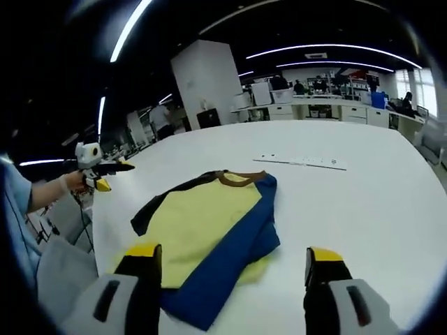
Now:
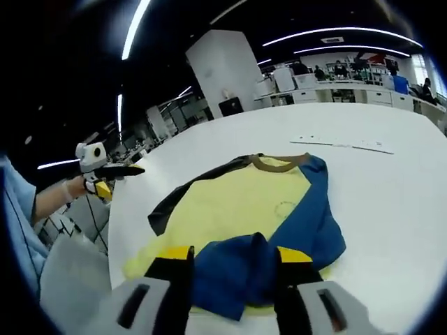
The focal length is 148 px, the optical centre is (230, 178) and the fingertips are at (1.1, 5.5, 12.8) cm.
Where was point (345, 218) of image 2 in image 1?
[286, 224]
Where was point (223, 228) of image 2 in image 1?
[190, 232]
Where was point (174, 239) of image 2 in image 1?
[152, 240]
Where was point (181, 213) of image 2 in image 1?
[158, 219]
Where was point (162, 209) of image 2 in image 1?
[143, 215]
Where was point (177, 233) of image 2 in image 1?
[154, 236]
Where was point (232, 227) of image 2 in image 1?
[197, 231]
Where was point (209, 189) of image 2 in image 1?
[182, 199]
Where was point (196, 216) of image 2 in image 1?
[171, 221]
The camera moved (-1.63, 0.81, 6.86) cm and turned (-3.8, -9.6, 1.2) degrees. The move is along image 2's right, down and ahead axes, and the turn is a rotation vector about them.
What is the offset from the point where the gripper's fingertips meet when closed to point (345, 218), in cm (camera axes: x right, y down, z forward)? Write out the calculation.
In image 1: (286, 224)
Lens distortion: too large to triangulate
Depth ≈ 14.7 cm
Right of the camera ≈ 15.1 cm
Down from the camera ≈ 5.2 cm
Offset = (right, down, depth) − fingertips = (15.1, 5.2, 14.7) − (1.1, 5.5, 12.8) = (14.0, -0.3, 1.9) cm
Would closing now pinch that exact spot? no
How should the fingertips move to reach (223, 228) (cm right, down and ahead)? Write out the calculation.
In image 1: (190, 232)
Lens distortion: too large to triangulate
Depth ≈ 18.9 cm
Right of the camera ≈ -0.9 cm
Down from the camera ≈ 6.6 cm
Offset = (right, down, depth) − fingertips = (-0.9, 6.6, 18.9) − (1.1, 5.5, 12.8) = (-2.0, 1.1, 6.1) cm
Would closing now pinch that exact spot? no
